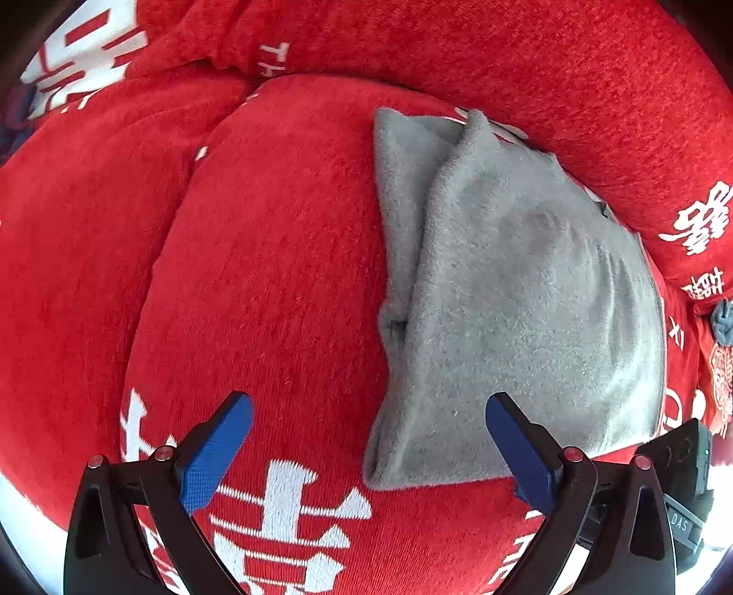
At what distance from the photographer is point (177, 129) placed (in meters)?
0.168

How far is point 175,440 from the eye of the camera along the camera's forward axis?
130 millimetres

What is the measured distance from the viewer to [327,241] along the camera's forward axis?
17.3 cm

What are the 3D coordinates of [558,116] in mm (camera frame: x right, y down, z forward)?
(199, -204, 193)

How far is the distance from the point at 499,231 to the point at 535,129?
0.590ft

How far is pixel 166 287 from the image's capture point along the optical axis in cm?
15.1

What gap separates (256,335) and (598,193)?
0.462 m

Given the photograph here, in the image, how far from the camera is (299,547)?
0.440 ft

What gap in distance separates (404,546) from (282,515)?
0.292 feet

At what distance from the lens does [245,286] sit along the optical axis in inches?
6.22

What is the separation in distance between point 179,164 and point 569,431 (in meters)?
0.373

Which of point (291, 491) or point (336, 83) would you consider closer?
point (291, 491)

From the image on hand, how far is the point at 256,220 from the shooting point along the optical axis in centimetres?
16.8

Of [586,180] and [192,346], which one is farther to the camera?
[586,180]

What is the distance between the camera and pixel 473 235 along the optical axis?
17.8 cm

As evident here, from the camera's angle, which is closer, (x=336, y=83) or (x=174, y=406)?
(x=174, y=406)

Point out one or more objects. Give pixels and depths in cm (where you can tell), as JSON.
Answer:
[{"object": "grey knitted garment", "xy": [517, 293], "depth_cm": 17.2}, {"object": "red back cushion", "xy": [504, 60]}]

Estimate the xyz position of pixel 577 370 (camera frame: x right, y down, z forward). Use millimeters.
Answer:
(165, 47, 177)
